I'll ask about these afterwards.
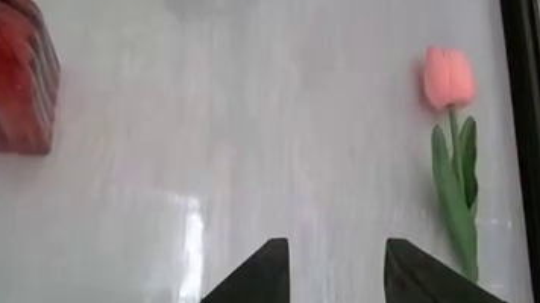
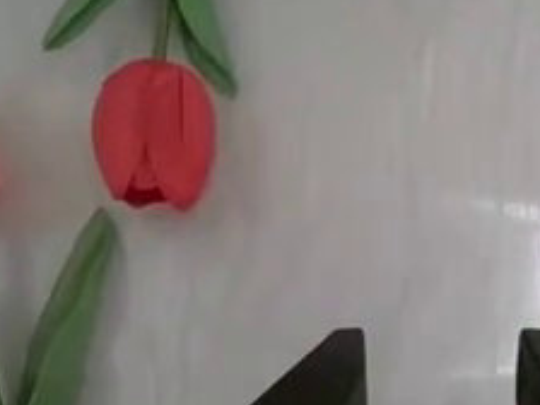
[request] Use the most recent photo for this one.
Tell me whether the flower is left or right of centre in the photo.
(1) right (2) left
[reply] 2
